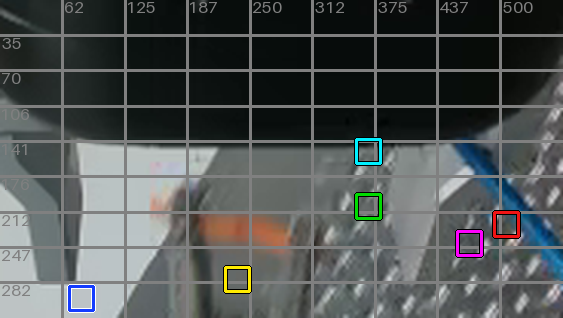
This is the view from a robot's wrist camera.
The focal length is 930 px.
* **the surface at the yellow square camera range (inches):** 15.1
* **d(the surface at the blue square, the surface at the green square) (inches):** 5.2
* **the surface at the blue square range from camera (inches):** 15.0
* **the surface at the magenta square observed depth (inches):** 15.8
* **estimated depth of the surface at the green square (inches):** 16.2
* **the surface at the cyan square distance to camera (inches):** 17.1
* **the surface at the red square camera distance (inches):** 16.2
